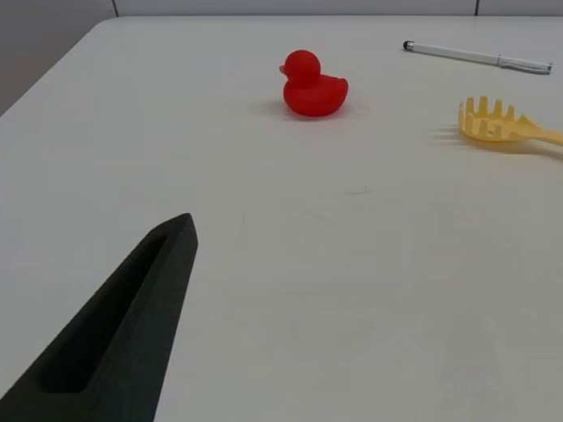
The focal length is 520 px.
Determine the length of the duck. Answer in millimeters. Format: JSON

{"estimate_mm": 52}

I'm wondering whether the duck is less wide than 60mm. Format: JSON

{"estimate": true}

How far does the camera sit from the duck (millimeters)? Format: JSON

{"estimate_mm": 391}

